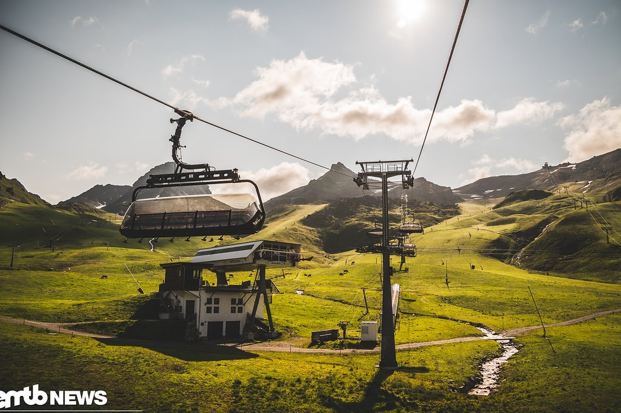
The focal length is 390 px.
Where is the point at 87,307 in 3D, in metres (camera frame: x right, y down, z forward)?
(-32.44, 14.71, 57.12)

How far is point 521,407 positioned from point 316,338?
2975cm

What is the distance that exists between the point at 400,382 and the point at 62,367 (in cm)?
2663

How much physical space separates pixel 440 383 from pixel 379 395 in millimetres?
6707

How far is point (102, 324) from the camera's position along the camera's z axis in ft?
162

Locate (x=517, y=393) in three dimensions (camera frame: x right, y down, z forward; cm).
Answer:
(1634, 1480, 3014)

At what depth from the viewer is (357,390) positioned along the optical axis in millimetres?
31191

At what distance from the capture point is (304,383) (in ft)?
105

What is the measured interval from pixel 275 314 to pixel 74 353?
127 ft

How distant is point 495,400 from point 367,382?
398 inches

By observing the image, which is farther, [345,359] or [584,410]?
[345,359]

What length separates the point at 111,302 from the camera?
196ft

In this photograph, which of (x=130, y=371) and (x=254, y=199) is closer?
(x=254, y=199)

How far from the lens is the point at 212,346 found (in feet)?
160

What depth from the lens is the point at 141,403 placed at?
83.1 feet

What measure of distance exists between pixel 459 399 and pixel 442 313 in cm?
5201

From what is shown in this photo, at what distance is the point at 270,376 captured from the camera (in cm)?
3294

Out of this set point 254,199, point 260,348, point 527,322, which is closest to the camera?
point 254,199

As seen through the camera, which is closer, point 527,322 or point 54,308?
point 54,308

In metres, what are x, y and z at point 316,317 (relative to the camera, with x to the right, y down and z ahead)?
(1.22, 20.58, 71.66)

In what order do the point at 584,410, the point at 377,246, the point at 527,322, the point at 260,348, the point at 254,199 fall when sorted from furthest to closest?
the point at 527,322 → the point at 260,348 → the point at 377,246 → the point at 584,410 → the point at 254,199

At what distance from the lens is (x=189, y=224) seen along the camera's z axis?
2074cm

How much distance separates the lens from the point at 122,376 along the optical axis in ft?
96.4
